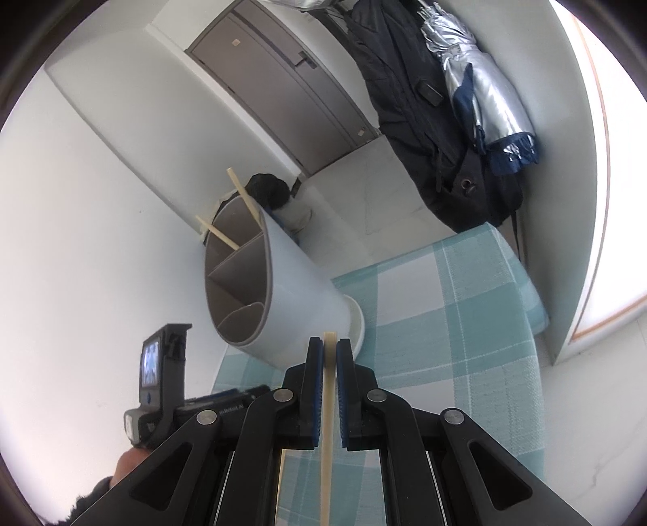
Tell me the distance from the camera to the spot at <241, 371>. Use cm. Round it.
35 cm

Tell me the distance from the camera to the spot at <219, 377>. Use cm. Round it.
37 cm

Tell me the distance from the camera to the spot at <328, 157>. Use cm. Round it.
227 cm

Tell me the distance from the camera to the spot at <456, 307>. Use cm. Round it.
21 cm

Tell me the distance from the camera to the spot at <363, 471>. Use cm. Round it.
16 cm

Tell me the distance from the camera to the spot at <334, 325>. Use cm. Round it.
22 cm

